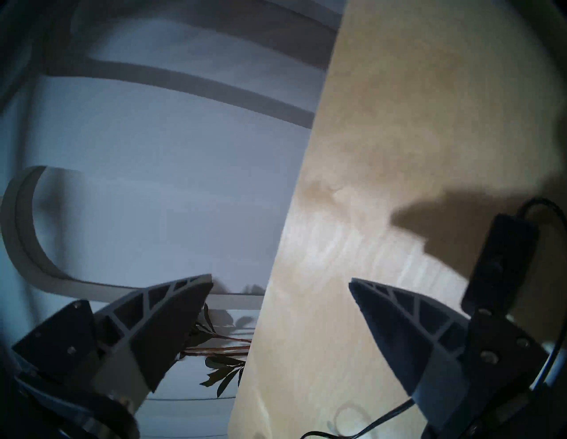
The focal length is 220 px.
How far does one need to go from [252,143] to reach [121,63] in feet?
3.155

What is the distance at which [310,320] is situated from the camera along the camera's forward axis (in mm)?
270

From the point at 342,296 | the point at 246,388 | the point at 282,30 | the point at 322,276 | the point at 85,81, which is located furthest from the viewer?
the point at 282,30

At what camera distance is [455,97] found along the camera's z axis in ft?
0.428

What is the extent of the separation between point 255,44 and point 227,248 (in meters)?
1.384

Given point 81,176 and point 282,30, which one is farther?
point 282,30

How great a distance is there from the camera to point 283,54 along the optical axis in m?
1.325

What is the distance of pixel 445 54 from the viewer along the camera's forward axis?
135mm

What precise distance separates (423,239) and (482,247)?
4.7 cm

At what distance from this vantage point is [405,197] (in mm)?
168

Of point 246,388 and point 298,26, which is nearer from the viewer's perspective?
point 246,388

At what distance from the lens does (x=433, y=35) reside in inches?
5.62

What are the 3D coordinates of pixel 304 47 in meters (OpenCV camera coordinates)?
(0.168, -1.171, 1.347)

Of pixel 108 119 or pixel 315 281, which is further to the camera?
pixel 108 119

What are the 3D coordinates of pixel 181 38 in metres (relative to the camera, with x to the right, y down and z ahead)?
(-0.606, -1.103, 1.127)

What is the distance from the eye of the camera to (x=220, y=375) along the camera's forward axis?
1.244 meters

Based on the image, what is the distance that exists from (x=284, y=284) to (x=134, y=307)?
0.295m

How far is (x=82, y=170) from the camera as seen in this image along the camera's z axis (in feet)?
3.247

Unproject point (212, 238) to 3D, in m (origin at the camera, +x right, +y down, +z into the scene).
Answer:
(-0.469, 0.140, 1.477)

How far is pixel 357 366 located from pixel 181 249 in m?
1.457

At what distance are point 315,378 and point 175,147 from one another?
1221 millimetres

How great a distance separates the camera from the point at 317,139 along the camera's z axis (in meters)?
0.308

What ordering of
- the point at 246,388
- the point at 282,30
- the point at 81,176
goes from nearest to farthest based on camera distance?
1. the point at 246,388
2. the point at 81,176
3. the point at 282,30
